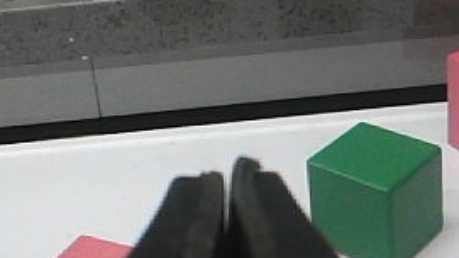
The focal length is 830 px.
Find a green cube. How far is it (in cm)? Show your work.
Position in the image: (376, 179)
Edges: (310, 201), (440, 197)
Span in pixels = sqrt((440 - 310)^2 + (201 - 197)^2) = 130 px
True span ≈ 6.6 cm
Distance from the camera = focal length * true span / span in pixels = 830 * 6.6 / 130 = 42.1 cm
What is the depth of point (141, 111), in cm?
57.9
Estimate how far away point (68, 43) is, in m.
0.543
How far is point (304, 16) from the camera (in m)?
0.535
